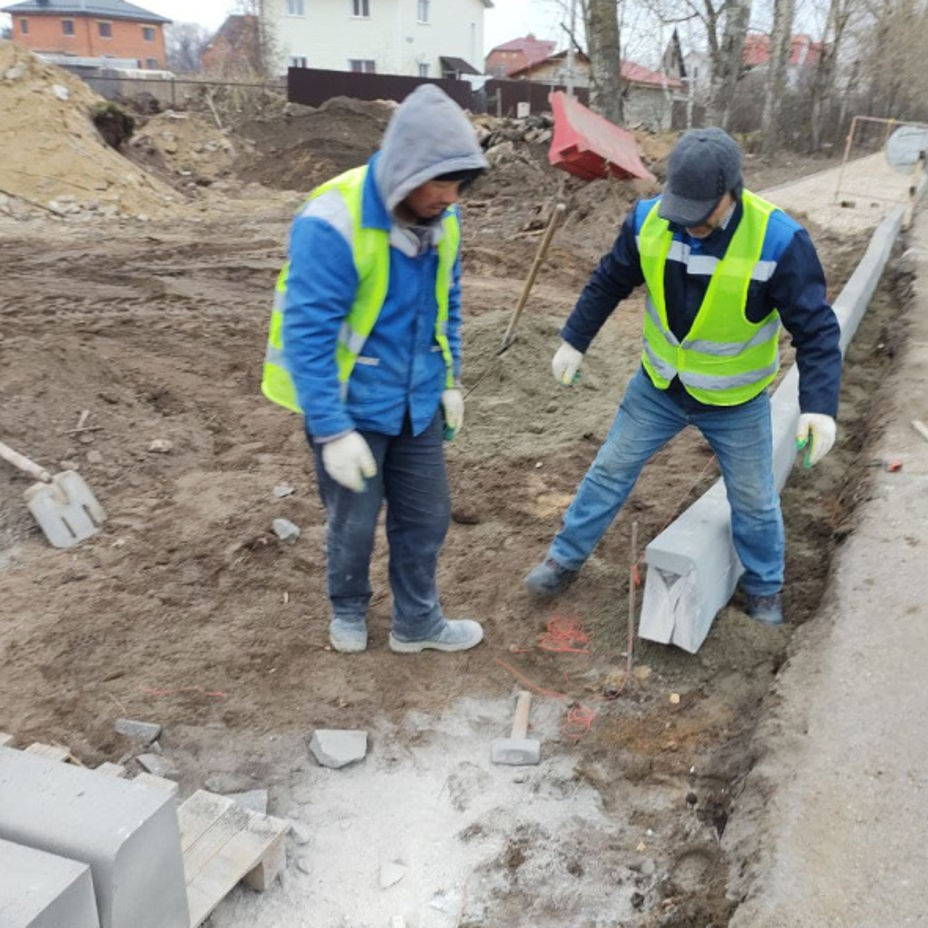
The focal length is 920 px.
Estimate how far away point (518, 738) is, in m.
3.12
